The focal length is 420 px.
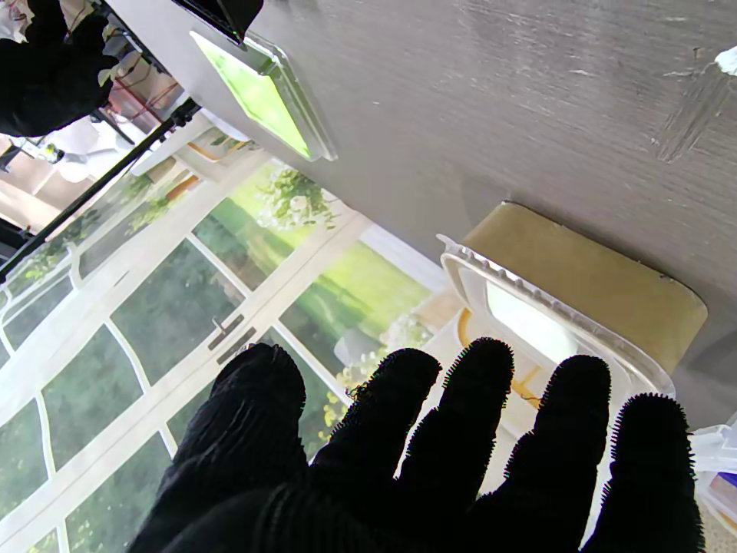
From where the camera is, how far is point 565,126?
0.201 metres

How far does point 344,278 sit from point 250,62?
0.979ft

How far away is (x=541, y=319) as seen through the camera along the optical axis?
0.266 metres

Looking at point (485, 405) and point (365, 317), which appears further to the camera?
point (365, 317)

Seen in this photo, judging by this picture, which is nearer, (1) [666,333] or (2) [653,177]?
(2) [653,177]

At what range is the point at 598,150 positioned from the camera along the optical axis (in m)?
0.196

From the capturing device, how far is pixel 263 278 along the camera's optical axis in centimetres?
67.4

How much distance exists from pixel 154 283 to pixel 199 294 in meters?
0.114

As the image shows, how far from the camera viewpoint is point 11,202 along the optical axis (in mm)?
3036

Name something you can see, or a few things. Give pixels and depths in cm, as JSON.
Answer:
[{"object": "brown tub", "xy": [592, 285], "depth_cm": 24.2}]

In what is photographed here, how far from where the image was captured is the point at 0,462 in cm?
67.4

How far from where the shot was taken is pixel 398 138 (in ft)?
1.163

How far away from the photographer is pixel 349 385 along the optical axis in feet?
1.669

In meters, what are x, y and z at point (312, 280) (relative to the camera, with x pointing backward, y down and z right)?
(-0.633, 0.007, -0.084)

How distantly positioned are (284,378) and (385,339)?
1.432ft

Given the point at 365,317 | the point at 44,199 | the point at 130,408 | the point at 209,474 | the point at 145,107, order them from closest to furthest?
the point at 209,474, the point at 365,317, the point at 130,408, the point at 145,107, the point at 44,199

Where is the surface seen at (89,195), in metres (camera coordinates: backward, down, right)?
(-1.034, -0.193, -0.670)

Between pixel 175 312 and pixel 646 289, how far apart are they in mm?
675
